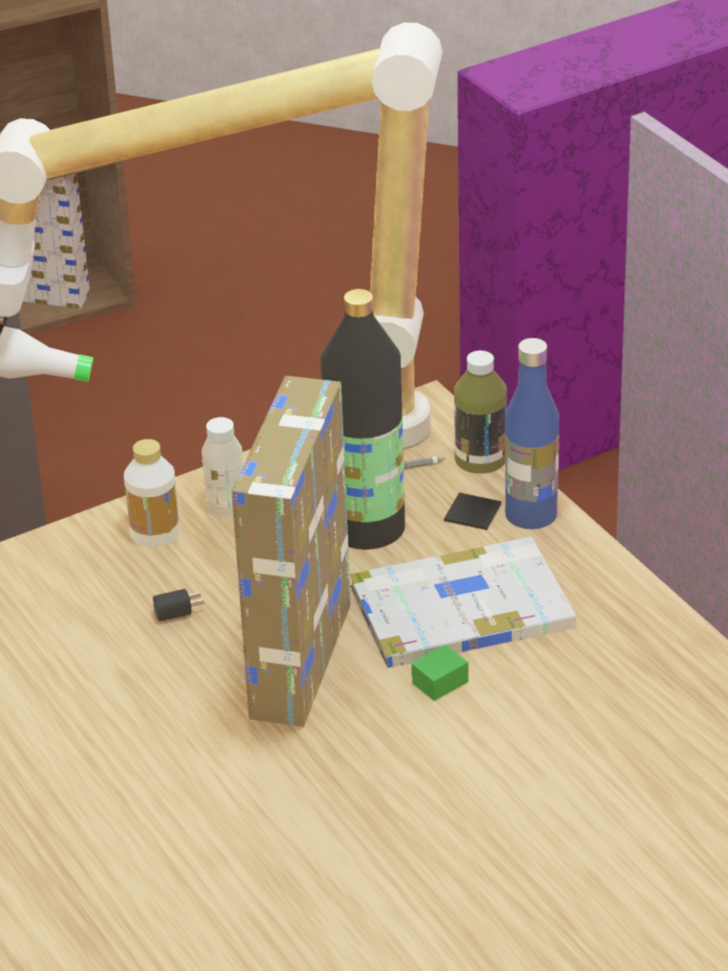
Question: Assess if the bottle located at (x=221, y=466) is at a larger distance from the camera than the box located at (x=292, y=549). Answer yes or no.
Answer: yes

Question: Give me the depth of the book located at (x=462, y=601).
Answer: ~2.85 meters

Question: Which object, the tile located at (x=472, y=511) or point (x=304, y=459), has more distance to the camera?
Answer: the tile located at (x=472, y=511)

